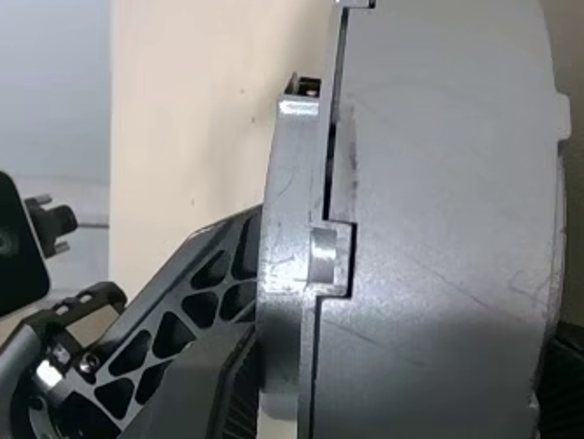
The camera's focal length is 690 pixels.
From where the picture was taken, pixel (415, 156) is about 85 mm away.
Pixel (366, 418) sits 84 mm from the camera.
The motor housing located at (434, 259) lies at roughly 81 mm from the camera.
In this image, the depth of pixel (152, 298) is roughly 157 mm.
